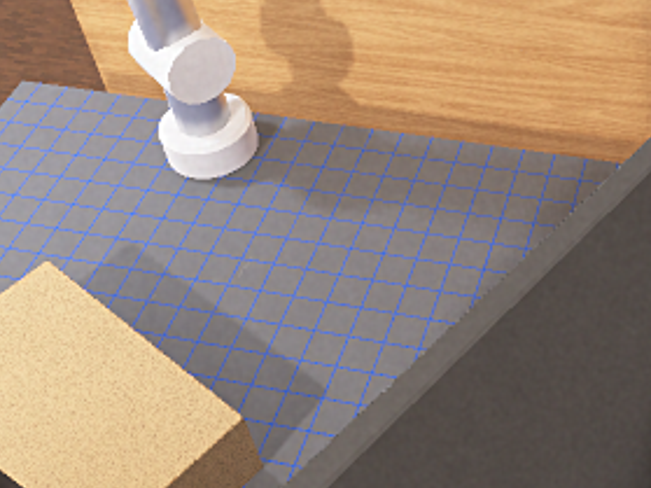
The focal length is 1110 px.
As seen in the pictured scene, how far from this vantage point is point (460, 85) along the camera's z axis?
1.012 m

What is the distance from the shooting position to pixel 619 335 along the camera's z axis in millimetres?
336

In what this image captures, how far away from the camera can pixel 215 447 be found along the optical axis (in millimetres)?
691

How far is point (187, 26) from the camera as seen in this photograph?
0.835 meters

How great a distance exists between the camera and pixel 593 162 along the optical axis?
867mm

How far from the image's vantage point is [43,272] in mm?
805

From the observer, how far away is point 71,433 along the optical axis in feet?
2.337
